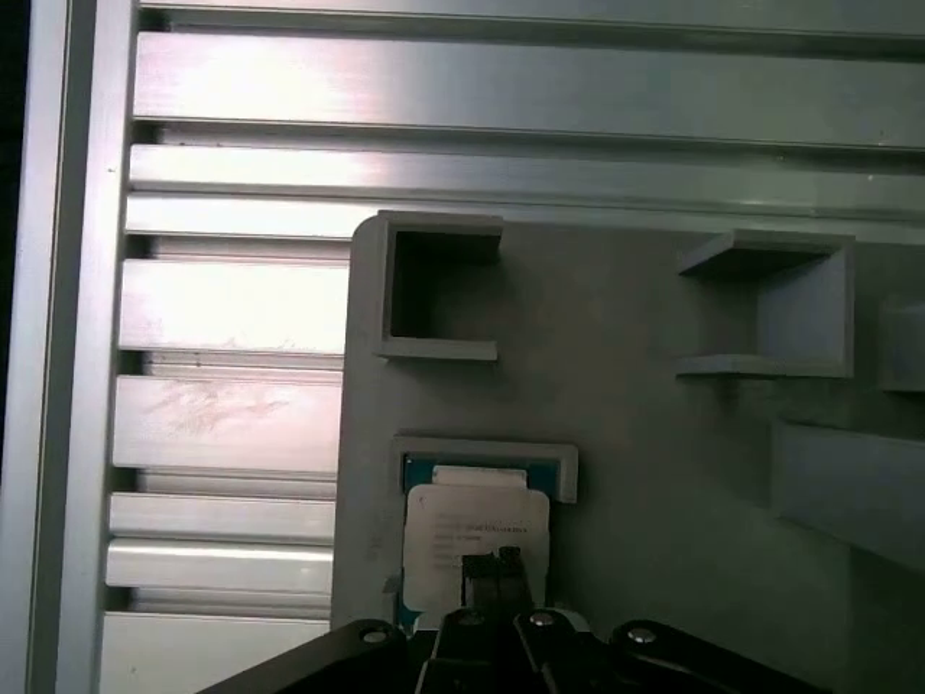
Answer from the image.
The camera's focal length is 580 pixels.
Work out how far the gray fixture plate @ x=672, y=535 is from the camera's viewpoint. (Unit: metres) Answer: Depth: 0.186 m.
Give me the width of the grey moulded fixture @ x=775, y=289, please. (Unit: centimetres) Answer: Just about 4.8 cm.
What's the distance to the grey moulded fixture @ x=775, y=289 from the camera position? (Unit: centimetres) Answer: That's 17.7 cm.
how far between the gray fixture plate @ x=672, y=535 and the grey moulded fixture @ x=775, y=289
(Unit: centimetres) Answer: approx 8.5 cm
